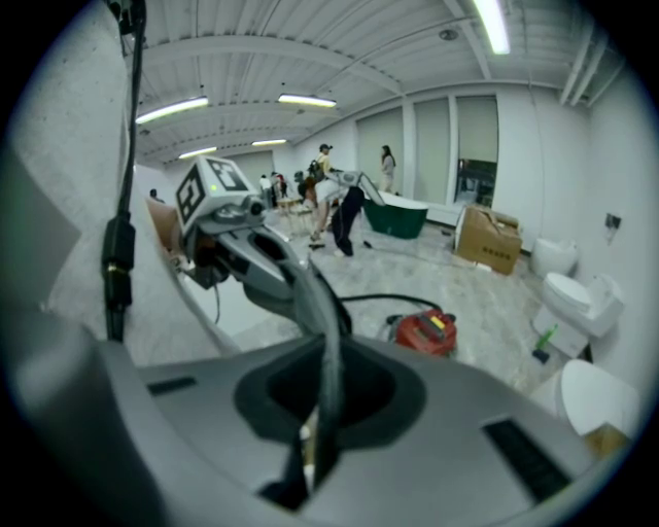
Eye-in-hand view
Query: Depth-wise, the vacuum cleaner at (428,331) or the spot at pixel (464,179): which comes first?
Result: the vacuum cleaner at (428,331)
Query: What distance separates the vacuum cleaner at (428,331) from the spot at pixel (349,292)?
Result: approximately 3.1 ft
Query: Range to the spot at pixel (452,206)?
Result: approximately 8.5 ft
Query: Which of the two, the spot at pixel (349,292) or the spot at pixel (376,321), is further from the camera?
Result: the spot at pixel (349,292)
